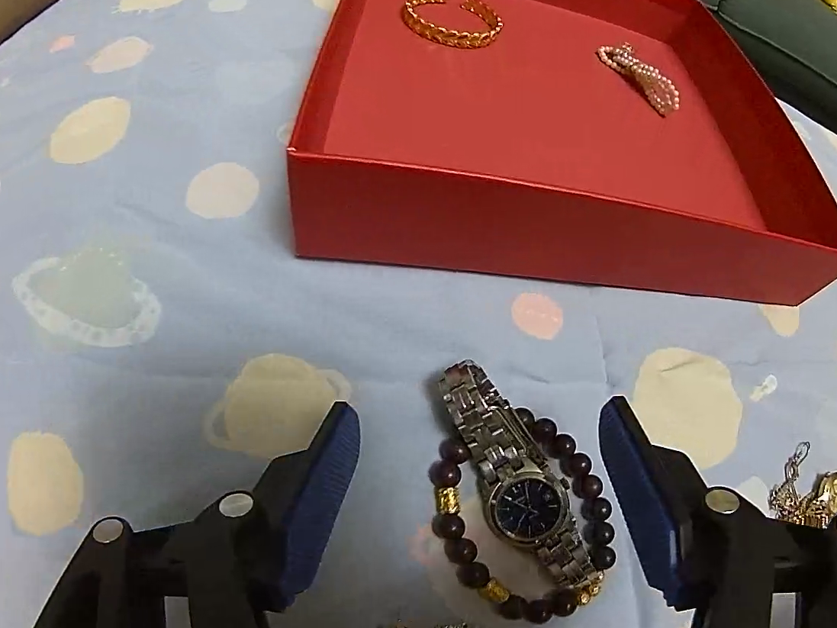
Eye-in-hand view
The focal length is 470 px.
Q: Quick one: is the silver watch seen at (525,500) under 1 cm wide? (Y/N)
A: N
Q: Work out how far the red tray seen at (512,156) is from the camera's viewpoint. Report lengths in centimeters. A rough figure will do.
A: 20
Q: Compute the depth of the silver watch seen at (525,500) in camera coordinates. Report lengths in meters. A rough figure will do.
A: 0.13
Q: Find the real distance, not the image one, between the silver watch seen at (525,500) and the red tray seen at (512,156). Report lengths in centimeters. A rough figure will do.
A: 14
